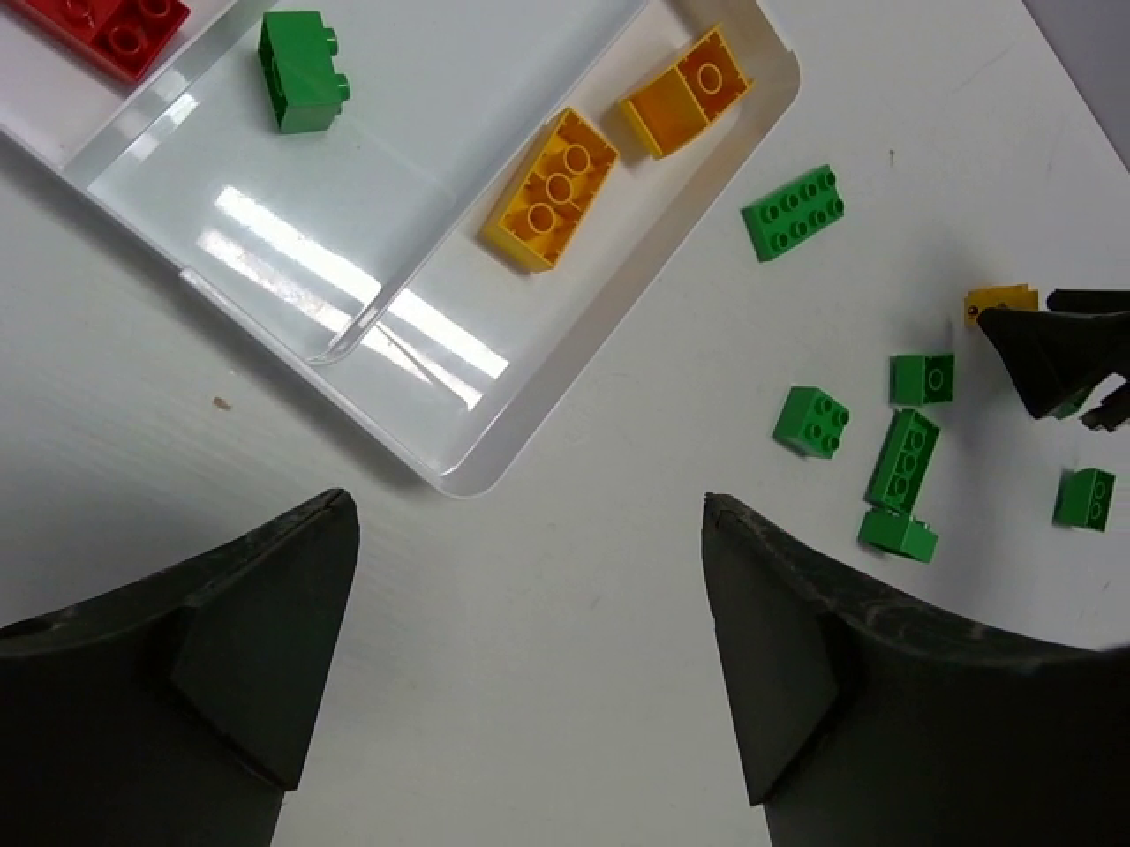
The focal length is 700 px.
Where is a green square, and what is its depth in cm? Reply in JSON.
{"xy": [920, 378], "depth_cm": 42.3}
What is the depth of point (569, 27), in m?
0.318
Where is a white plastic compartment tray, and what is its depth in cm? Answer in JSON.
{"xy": [336, 242], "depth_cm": 28.1}
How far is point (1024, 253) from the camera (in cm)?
49.9
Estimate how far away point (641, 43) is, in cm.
33.8
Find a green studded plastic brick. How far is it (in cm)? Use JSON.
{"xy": [802, 207], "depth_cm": 38.5}
